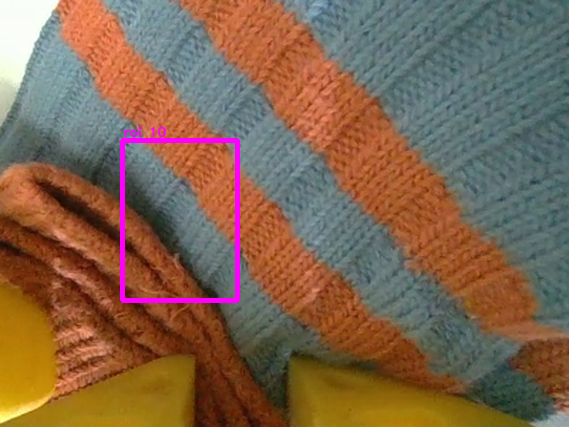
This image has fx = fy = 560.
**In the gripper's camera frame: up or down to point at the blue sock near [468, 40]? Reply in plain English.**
Seen from the hand camera, aiming at the blue sock near [468, 40] calls for a shift up.

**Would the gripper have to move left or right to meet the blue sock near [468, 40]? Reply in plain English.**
The blue sock near [468, 40] lies to the gripper's right.

